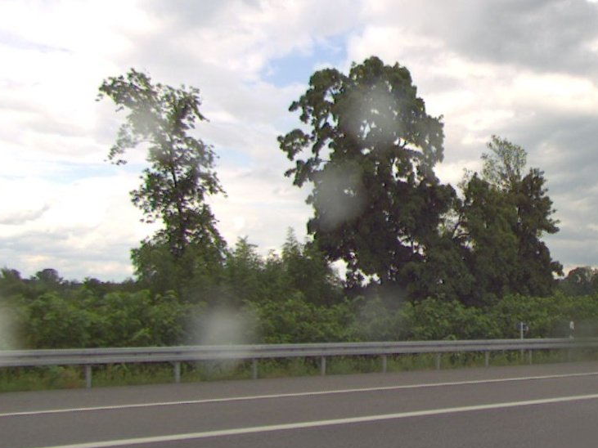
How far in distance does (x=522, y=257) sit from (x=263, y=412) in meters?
27.7

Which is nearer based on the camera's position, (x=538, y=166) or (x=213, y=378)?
(x=213, y=378)

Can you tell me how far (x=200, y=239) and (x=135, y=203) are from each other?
10.4 ft

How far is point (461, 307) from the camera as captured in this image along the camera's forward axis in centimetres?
2667

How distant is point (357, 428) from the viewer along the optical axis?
32.9 ft

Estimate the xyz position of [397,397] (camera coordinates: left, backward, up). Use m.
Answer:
(-1.70, -13.84, -2.89)

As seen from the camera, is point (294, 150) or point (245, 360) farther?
point (294, 150)

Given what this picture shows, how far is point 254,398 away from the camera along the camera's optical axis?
46.0 feet

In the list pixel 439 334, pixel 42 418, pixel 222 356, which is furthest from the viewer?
pixel 439 334

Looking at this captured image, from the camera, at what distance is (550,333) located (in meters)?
29.8

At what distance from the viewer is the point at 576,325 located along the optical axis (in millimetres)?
29161

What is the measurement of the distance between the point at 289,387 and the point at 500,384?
4.27 metres

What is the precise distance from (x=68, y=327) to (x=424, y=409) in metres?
11.4

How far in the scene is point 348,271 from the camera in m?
31.0

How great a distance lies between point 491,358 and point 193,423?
16.6 metres

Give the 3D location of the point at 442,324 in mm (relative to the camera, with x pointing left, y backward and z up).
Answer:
(-4864, -26979, -3272)

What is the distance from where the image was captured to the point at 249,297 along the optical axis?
23.2 metres

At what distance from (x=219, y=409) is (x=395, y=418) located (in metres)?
2.90

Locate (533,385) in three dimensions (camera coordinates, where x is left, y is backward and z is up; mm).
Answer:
(-4739, -15805, -3125)

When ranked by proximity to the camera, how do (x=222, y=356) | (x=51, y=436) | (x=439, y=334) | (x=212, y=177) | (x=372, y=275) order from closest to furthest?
1. (x=51, y=436)
2. (x=222, y=356)
3. (x=439, y=334)
4. (x=372, y=275)
5. (x=212, y=177)

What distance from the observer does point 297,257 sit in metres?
28.4

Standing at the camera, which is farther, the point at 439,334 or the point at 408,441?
the point at 439,334

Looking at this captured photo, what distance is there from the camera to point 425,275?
30.0 metres
